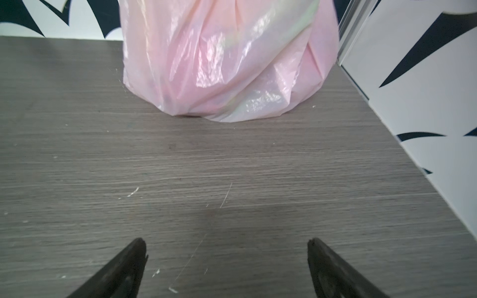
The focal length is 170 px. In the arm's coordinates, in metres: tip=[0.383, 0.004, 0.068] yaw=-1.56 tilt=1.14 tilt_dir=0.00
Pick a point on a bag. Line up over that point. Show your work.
Bag: at (227, 64)
Going straight down, the gripper lands at: (224, 260)
Gap right in the picture ≈ 0.001 m
Gap up in the picture ≈ 0.129 m
Picture right, in the arm's axes = (cos(yaw), sin(yaw)) = (cos(-1.56), sin(-1.56)) = (0.011, -1.000)
Picture up, in the arm's axes = (-sin(yaw), cos(yaw)) = (1.000, 0.011)
Move = gap right * picture right + gap up * picture up = 0.001 * (0.011, -1.000) + 0.129 * (1.000, 0.011) = (0.129, 0.000) m
Target = tip + move = (0.383, 0.004) + (0.129, 0.000) = (0.512, 0.004) m
Distance to move = sqrt(0.129^2 + 0.000^2) = 0.129 m
Lined up already (within 0.02 m)? 0.129 >= 0.02, so no
